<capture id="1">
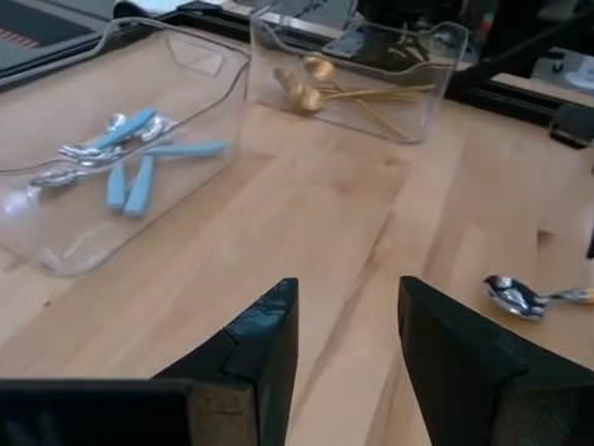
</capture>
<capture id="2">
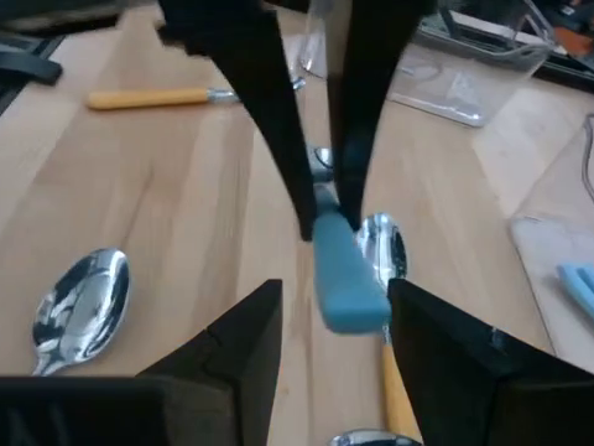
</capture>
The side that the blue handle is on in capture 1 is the left.
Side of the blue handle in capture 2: right.
